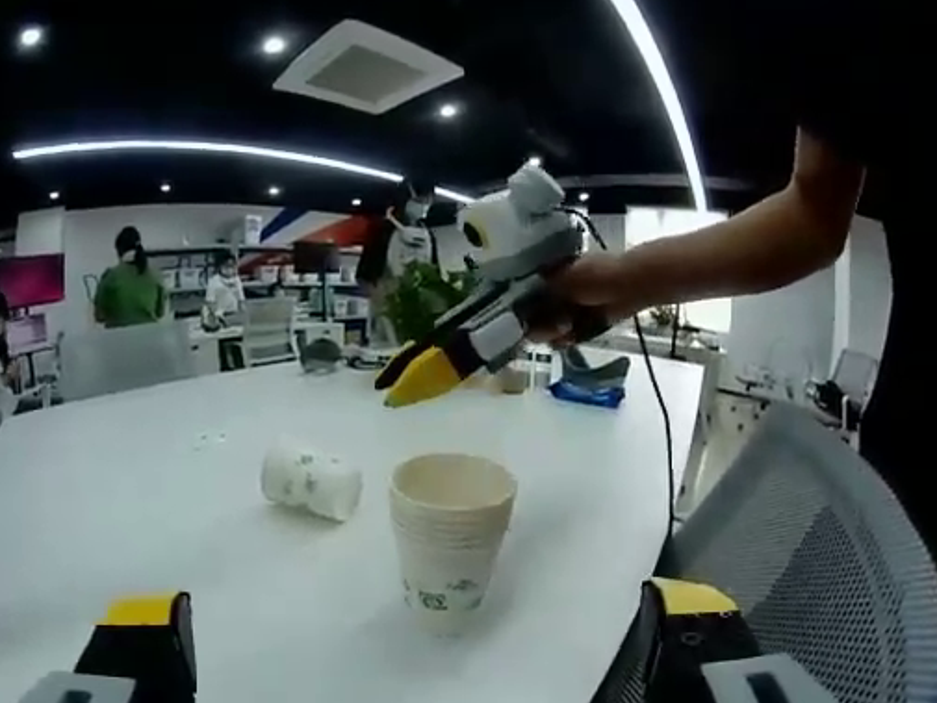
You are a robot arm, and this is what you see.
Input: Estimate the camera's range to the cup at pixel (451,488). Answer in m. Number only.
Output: 0.261
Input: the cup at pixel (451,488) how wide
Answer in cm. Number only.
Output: 5.9
